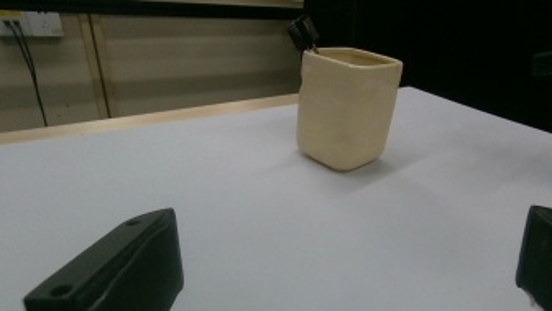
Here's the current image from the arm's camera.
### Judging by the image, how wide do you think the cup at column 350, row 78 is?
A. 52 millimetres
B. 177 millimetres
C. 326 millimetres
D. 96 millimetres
D.

